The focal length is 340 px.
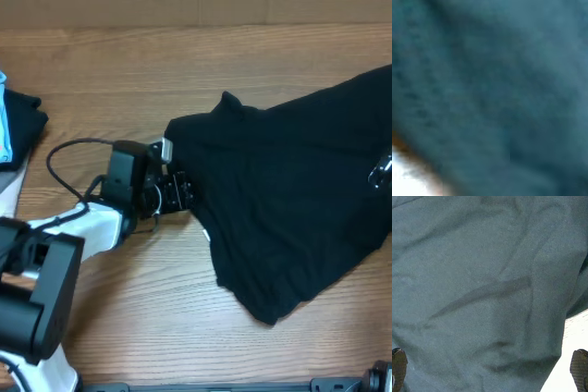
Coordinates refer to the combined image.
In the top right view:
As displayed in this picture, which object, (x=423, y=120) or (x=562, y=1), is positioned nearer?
(x=423, y=120)

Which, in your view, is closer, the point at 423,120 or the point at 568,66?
the point at 423,120

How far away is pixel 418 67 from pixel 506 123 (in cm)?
2.9

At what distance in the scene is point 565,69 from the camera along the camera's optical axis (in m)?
0.116

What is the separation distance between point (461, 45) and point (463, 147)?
0.094 feet

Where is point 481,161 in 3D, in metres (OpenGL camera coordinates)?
(-0.002, -0.018, -0.101)

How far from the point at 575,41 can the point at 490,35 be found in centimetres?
3.4

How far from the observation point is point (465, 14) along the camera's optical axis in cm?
10.3

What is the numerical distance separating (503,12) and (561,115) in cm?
3.7

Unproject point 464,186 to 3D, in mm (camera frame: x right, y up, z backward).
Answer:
(-7, -24, -96)

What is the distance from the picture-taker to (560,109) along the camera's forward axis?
0.112 meters

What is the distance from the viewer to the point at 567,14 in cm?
12.1

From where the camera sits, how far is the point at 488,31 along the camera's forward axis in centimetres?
10.5

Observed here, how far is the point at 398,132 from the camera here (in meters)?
0.094

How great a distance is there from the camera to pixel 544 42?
11.3 centimetres

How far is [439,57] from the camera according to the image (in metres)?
0.101

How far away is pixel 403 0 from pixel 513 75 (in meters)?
0.035

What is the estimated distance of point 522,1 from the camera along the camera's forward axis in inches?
4.40

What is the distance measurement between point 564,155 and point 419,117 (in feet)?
0.153

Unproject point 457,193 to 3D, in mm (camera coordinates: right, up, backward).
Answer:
(-8, -26, -98)
